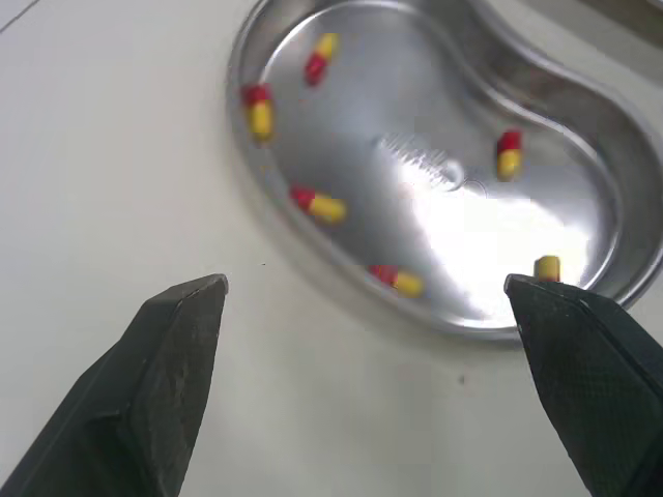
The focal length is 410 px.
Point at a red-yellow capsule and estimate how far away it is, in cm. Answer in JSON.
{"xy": [404, 282], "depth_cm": 15.1}
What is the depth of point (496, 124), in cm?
16.3
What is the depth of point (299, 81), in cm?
17.6
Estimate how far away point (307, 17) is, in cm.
17.4
